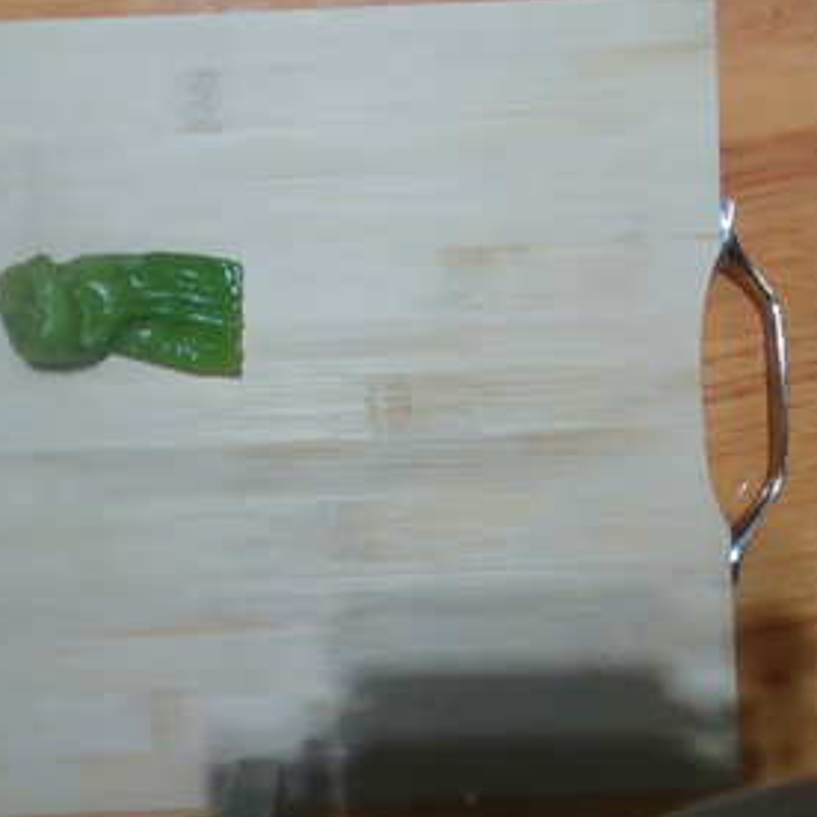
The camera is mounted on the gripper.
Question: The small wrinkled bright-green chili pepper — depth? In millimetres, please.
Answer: Roughly 399 millimetres from the viewpoint.

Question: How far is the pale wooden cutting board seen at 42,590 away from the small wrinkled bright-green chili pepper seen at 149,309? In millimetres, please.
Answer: Just about 93 millimetres.

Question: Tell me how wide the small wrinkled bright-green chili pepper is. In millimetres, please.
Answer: Approximately 29 millimetres.

